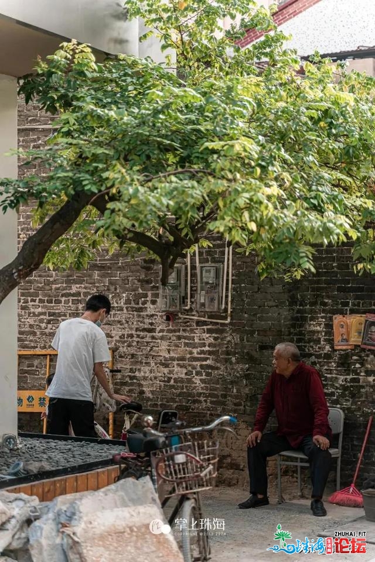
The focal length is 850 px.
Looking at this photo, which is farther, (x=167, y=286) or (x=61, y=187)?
(x=167, y=286)

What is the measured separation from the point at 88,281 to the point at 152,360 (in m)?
1.34

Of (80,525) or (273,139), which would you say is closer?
(80,525)

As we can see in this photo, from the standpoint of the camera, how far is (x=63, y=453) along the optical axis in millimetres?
7102

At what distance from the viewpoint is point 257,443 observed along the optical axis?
26.8ft

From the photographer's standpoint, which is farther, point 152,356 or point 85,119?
point 152,356

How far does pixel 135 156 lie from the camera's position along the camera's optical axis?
18.0ft

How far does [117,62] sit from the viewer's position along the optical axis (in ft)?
22.2

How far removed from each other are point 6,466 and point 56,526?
1.56m

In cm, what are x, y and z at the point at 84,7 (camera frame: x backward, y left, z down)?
(-672, 82, -217)

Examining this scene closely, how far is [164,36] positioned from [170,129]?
2117 millimetres

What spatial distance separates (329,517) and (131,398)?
10.2 feet

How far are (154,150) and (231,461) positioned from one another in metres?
4.73

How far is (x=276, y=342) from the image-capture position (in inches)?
356

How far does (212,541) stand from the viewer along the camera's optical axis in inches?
266

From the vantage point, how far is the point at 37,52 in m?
6.75

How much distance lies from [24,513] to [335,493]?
3.94m

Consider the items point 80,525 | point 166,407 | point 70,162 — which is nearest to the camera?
point 80,525

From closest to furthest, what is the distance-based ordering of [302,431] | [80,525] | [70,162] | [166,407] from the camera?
[80,525]
[70,162]
[302,431]
[166,407]

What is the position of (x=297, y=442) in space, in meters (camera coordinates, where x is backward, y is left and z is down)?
(-8.05, -1.05, 1.53)

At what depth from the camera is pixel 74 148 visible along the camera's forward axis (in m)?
5.63

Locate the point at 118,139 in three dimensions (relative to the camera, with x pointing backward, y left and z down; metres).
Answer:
(-5.62, 0.45, -0.94)

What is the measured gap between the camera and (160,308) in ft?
32.2
